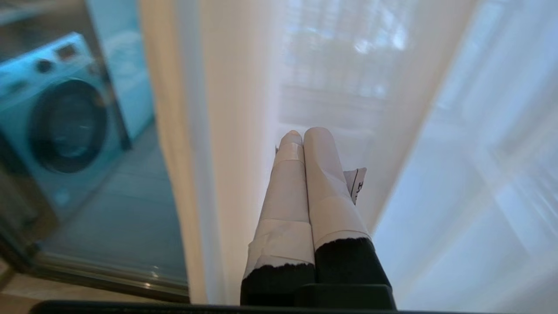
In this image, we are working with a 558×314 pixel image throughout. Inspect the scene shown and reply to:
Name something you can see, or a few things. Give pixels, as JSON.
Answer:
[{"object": "drape", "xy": [226, 131]}, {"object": "sheer", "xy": [457, 152]}]

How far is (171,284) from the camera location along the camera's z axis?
4.122 feet
